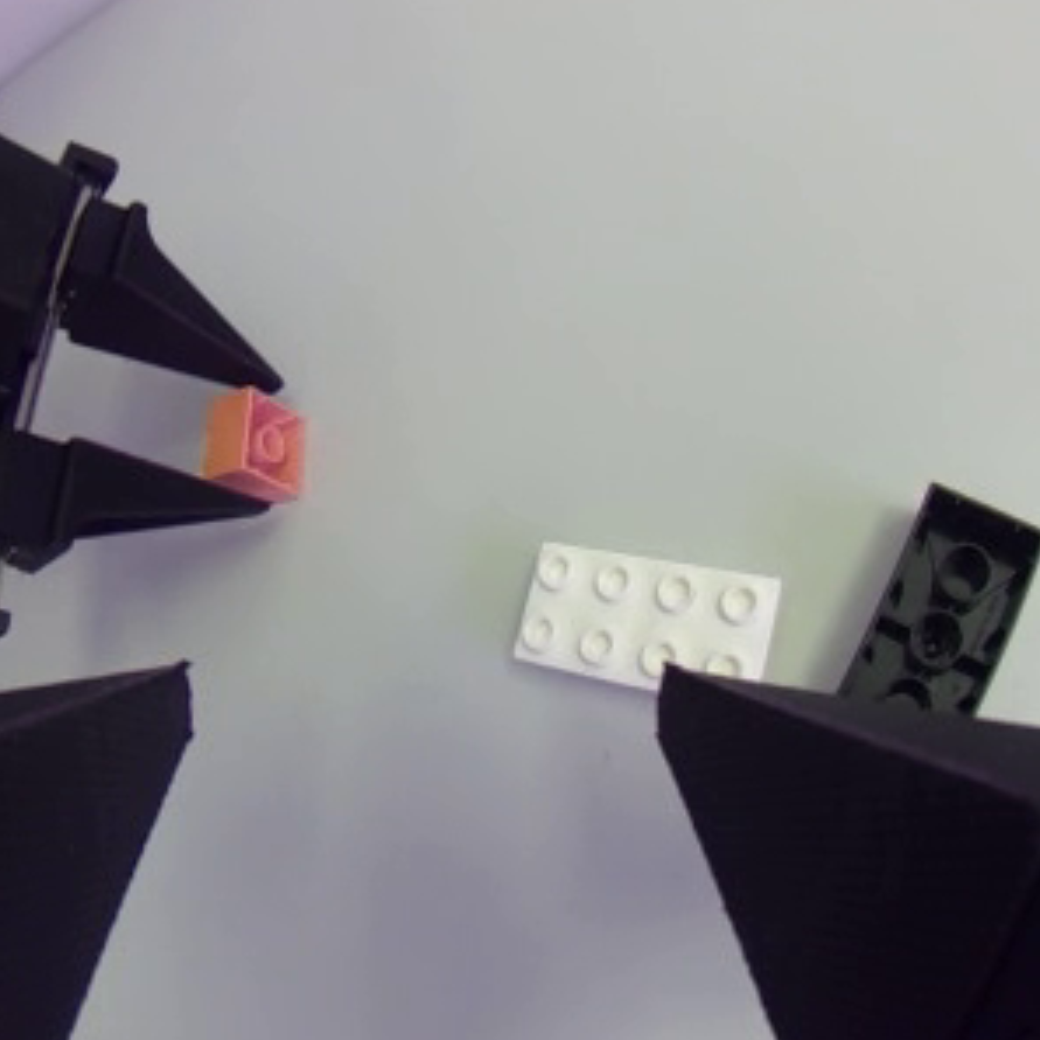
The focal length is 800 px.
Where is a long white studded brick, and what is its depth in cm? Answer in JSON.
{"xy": [625, 614], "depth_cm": 20.3}
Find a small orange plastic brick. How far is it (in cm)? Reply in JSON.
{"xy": [250, 463], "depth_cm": 26.9}
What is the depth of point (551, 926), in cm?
18.6
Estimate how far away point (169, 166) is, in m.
0.427
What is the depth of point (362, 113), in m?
0.343
